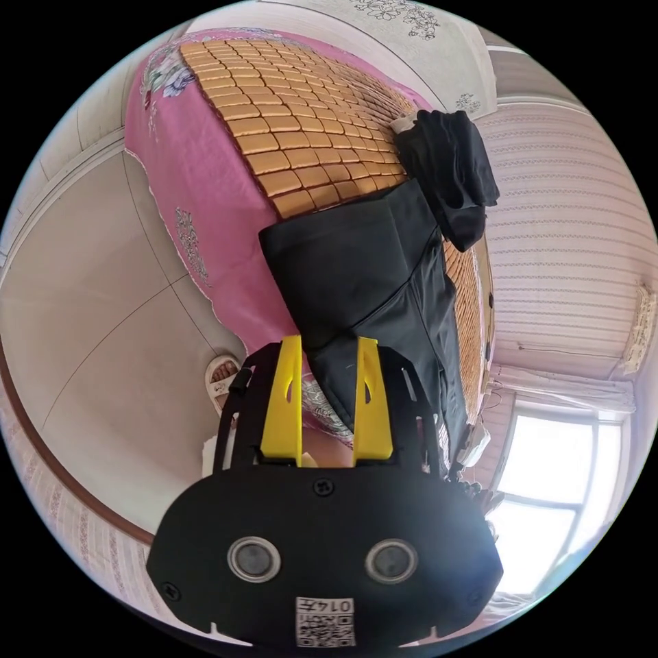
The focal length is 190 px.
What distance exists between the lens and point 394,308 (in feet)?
0.713

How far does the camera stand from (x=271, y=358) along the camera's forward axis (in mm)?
99

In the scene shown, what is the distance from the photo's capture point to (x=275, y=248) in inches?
5.20

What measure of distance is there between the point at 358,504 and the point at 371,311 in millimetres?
173

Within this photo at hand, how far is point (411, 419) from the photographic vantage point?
0.071 metres

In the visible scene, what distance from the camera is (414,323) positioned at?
0.252 metres

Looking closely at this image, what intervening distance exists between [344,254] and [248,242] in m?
0.084

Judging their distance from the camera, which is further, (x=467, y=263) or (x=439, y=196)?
(x=467, y=263)

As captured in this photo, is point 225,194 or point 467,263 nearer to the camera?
point 225,194

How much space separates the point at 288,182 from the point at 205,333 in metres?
0.538

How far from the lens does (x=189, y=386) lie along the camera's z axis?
1.606ft

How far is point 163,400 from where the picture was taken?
431 millimetres

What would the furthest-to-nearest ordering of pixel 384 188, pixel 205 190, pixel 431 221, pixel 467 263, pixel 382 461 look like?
pixel 467 263 → pixel 431 221 → pixel 384 188 → pixel 205 190 → pixel 382 461

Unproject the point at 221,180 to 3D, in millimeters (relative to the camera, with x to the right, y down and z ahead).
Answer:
(-91, -129, 114)

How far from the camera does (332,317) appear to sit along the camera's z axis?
17.1 cm

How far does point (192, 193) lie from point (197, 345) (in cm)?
50.4

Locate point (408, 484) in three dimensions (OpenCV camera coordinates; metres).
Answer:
(0.024, 0.045, 0.045)

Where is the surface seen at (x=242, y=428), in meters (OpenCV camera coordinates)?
(-0.034, 0.036, 0.066)

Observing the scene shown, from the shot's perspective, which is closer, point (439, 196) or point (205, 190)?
point (205, 190)

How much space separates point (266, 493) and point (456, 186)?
401 millimetres

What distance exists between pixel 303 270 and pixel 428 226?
260 mm

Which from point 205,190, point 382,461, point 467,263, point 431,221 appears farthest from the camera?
point 467,263

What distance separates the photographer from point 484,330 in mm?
1012
